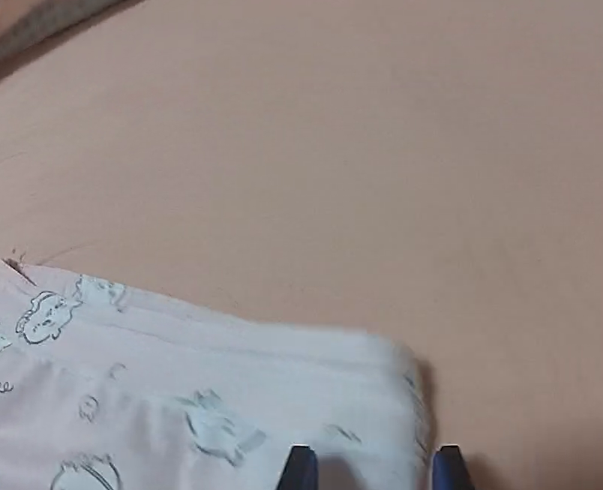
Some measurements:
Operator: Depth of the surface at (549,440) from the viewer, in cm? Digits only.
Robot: 12.3
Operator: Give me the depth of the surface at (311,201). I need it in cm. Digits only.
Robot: 21.2
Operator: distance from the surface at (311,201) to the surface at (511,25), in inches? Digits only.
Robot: 7.4
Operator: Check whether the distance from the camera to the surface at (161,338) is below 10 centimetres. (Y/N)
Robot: N.
